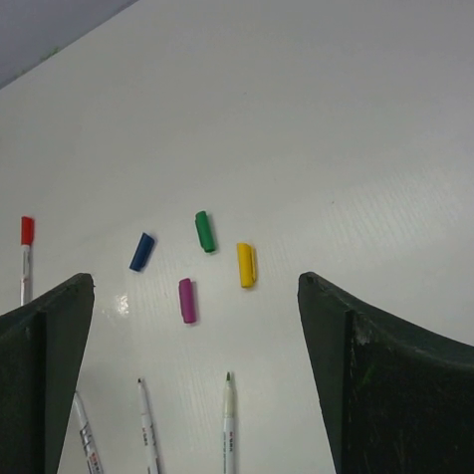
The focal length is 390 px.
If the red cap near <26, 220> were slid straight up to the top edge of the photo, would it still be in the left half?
yes

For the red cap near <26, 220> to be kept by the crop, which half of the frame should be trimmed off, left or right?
right

